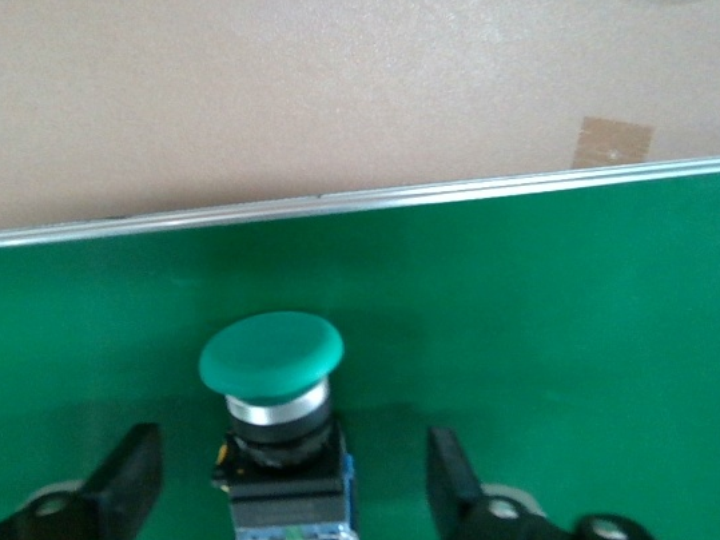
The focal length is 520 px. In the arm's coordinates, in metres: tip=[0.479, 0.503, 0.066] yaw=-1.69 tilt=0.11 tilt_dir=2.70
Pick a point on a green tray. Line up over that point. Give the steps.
Green tray: pixel (573, 328)
Going straight down, the gripper lands at: (297, 445)
Offset right in the image ≈ 0.085 m
Offset up in the image ≈ 0.038 m
Image right, in the arm's axes = (cos(yaw), sin(yaw)) = (cos(-1.69), sin(-1.69)) = (-0.119, -0.993)
Image up, in the arm's axes = (-sin(yaw), cos(yaw)) = (0.993, -0.119)
Move = offset right * image right + offset up * image up = 0.085 * (-0.119, -0.993) + 0.038 * (0.993, -0.119) = (0.028, -0.089) m
Goal = tip + move = (0.479, 0.503) + (0.028, -0.089) = (0.507, 0.414) m
Distance to move = sqrt(0.028^2 + (-0.089)^2) = 0.093 m
Lined up before the move (within 0.02 m)? 0.093 >= 0.02, so no
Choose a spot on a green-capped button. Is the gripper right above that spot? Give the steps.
Green-capped button: pixel (265, 358)
Going straight down, the gripper lands at: (297, 445)
Offset right in the image ≈ -0.007 m
Offset up in the image ≈ 0.034 m
Image right, in the arm's axes = (cos(yaw), sin(yaw)) = (cos(-1.69), sin(-1.69)) = (-0.119, -0.993)
Image up, in the arm's axes = (-sin(yaw), cos(yaw)) = (0.993, -0.119)
Move = offset right * image right + offset up * image up = -0.007 * (-0.119, -0.993) + 0.034 * (0.993, -0.119) = (0.035, 0.003) m
Goal = tip + move = (0.479, 0.503) + (0.035, 0.003) = (0.514, 0.506) m
Distance to move = sqrt(0.035^2 + 0.003^2) = 0.035 m
Lined up (within 0.02 m)? 0.035 >= 0.02, so no
